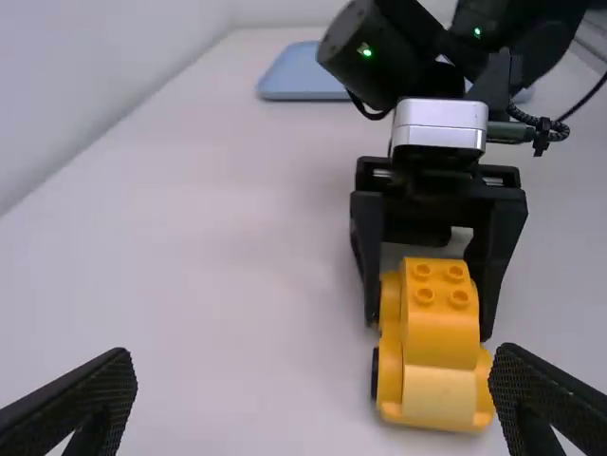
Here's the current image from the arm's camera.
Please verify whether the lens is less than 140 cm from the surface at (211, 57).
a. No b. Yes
b
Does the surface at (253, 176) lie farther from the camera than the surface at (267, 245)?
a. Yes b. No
a
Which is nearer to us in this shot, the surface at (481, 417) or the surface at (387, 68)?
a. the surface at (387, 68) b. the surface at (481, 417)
b
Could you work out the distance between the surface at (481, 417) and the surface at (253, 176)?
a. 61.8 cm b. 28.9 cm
b
